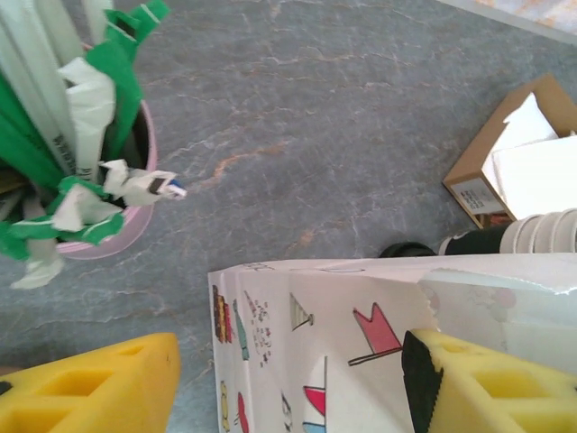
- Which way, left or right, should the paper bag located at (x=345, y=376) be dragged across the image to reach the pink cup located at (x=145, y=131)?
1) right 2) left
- 2)
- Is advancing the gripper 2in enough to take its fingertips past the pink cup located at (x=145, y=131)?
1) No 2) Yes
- 1)
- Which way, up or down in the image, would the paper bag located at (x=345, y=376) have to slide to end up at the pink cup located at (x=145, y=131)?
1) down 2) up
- 2)
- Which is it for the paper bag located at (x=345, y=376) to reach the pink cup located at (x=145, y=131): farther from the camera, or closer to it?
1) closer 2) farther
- 2)
